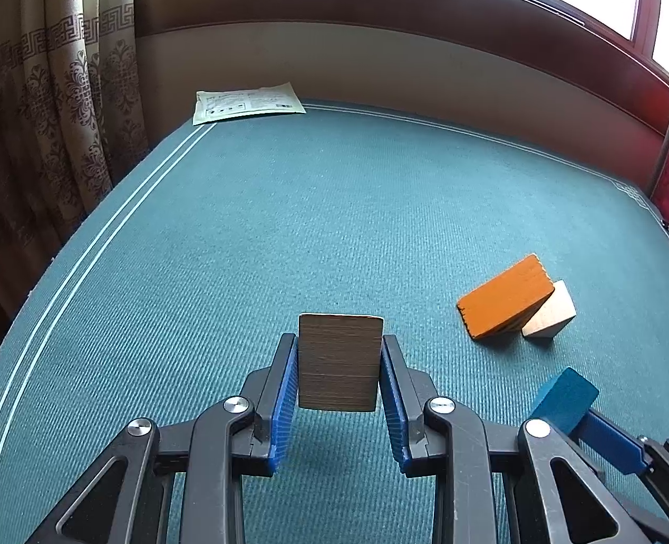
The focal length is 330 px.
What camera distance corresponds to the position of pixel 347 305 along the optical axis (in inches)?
7.50

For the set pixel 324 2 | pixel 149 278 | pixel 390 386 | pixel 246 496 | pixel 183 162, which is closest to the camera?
pixel 390 386

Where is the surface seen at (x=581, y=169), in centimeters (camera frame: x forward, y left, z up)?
(39.3, -39.9, 16.1)

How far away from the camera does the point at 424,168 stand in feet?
1.023

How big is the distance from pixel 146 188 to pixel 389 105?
0.381 m

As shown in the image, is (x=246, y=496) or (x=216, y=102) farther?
(x=216, y=102)

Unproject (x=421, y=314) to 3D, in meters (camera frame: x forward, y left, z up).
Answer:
(0.190, -0.052, -0.026)

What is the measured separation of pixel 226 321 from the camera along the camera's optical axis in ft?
0.576

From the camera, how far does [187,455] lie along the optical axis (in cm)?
6.4

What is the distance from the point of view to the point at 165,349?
157mm

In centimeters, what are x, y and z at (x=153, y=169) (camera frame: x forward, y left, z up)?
(27.5, 18.1, 10.0)

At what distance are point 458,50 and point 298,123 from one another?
0.284 m

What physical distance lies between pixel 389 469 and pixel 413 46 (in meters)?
0.515

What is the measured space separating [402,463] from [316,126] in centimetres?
36.3

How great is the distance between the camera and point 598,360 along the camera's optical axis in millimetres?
169

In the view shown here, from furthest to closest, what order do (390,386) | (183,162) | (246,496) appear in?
(183,162) → (246,496) → (390,386)

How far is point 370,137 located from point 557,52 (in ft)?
1.253

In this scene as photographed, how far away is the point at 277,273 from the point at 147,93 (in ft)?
1.793

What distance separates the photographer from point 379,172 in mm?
298

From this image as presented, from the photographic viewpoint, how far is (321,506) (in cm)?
11.5

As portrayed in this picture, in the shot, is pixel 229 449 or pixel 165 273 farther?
pixel 165 273

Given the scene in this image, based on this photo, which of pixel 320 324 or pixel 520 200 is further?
pixel 520 200

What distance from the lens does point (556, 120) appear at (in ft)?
1.372
